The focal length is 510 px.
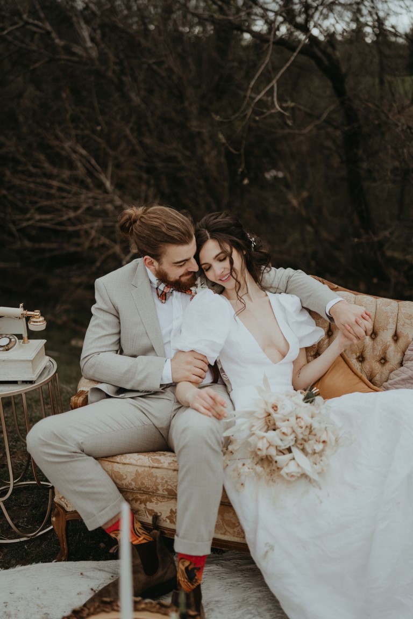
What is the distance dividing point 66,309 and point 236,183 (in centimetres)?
298

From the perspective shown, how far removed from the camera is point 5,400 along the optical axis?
4.67 meters

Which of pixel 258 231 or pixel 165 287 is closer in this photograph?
pixel 165 287

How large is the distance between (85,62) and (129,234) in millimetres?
3775

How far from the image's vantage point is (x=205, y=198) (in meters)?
5.98

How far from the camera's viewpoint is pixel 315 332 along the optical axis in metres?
2.80

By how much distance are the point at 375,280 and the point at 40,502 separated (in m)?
3.92

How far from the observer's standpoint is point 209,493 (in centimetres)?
203

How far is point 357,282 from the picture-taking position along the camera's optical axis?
5938 mm

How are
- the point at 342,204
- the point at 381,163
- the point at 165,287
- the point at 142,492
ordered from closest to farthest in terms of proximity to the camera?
the point at 142,492 → the point at 165,287 → the point at 381,163 → the point at 342,204

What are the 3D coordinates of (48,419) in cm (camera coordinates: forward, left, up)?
(227, 71, -49)

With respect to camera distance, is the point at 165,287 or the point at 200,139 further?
the point at 200,139

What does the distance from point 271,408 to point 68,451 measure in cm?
90

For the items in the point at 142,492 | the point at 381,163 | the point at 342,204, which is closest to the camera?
the point at 142,492

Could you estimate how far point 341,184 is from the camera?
19.8ft

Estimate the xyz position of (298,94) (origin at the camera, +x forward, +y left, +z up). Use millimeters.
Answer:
(5438, -980, 2302)

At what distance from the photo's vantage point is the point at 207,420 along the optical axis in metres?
2.14

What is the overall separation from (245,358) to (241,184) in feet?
13.2

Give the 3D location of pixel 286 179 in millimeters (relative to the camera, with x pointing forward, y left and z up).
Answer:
(6188, -978, 1586)

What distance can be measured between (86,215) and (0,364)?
3.99m

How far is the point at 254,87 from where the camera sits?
5.36 meters

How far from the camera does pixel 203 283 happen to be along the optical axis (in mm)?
2805

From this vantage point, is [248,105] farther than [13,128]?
No
